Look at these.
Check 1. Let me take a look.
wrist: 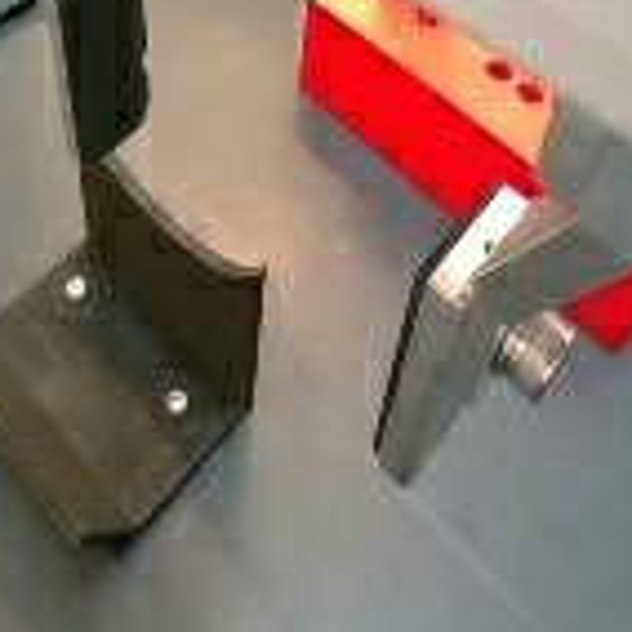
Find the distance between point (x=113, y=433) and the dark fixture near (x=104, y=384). 2.2 centimetres
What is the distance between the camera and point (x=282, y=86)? 47.0 centimetres
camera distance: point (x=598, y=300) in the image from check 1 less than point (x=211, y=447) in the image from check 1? No
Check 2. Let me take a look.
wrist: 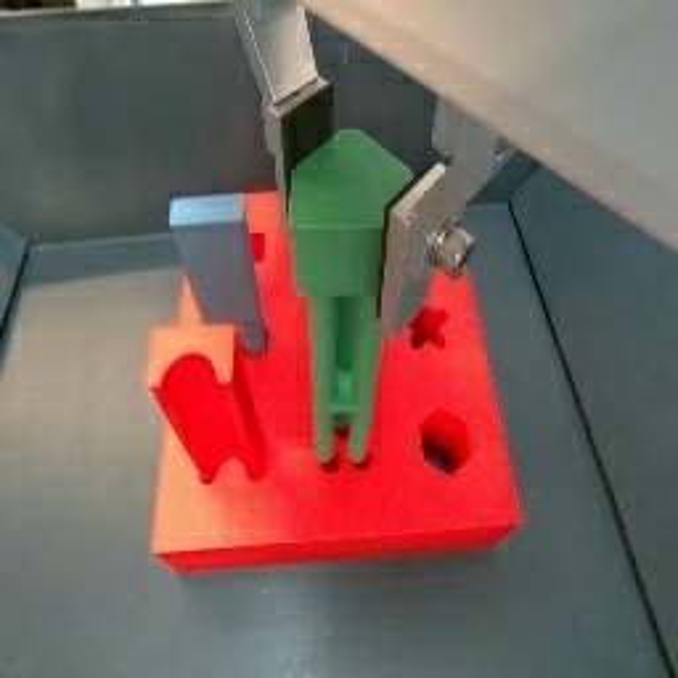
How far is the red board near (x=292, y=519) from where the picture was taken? 25.7 centimetres
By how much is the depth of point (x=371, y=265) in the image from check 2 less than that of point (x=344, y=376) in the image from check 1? 21.4 centimetres
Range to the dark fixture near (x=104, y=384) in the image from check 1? 32.8 centimetres
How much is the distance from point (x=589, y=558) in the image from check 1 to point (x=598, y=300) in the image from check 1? 10.7 centimetres
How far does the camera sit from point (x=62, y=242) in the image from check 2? 41.2 centimetres
